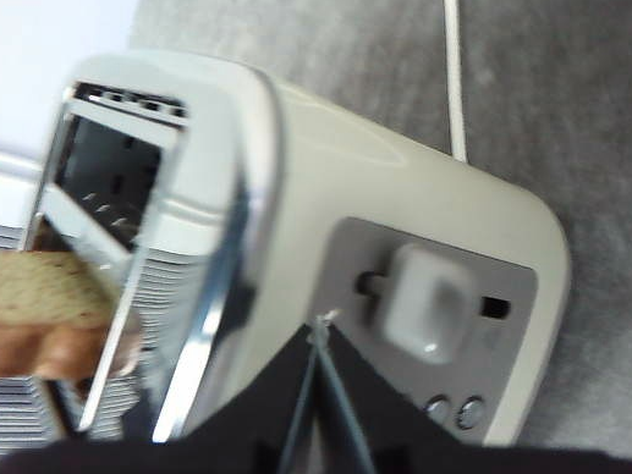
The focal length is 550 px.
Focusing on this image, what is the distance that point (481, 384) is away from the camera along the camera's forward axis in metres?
0.212

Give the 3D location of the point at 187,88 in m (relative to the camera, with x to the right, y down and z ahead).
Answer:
(-0.041, -0.047, 0.176)

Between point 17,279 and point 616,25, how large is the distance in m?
0.295

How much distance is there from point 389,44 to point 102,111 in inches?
8.61

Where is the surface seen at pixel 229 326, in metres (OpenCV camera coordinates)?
(-0.022, 0.023, 0.143)

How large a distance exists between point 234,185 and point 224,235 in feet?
0.044

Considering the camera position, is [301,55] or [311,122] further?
[301,55]

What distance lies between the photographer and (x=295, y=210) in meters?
0.147

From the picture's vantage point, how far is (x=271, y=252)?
14.5 cm

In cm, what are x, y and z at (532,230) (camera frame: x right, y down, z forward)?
(8.7, -0.3, 22.0)

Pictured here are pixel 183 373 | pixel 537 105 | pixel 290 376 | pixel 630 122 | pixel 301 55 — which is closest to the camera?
pixel 290 376

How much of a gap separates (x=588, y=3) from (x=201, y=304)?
0.251m

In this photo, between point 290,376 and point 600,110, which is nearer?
point 290,376

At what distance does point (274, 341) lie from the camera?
0.498ft

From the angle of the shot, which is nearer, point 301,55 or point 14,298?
point 14,298

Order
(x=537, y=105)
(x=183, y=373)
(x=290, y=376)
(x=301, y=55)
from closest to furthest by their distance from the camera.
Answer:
(x=290, y=376), (x=183, y=373), (x=537, y=105), (x=301, y=55)

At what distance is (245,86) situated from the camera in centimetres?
15.7

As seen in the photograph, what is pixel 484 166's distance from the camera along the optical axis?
30.5 centimetres

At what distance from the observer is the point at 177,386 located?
146mm

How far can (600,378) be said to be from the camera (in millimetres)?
238

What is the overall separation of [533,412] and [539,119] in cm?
14.6

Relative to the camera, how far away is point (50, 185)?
0.295 m

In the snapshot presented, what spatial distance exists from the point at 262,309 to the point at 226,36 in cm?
53.0
